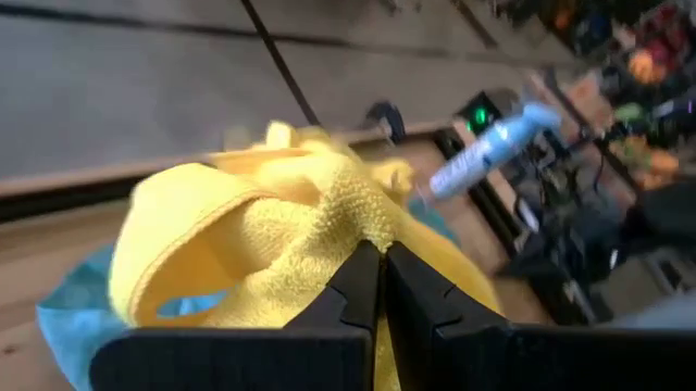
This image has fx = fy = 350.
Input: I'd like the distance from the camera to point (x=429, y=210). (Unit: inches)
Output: 25.9 in.
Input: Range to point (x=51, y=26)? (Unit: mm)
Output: 1379 mm.
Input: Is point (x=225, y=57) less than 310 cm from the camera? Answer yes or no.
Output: Yes.
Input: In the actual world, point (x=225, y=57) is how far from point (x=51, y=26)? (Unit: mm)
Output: 689 mm.
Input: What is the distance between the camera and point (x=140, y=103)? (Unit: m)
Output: 1.412 m.
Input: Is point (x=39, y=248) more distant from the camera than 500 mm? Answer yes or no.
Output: No.
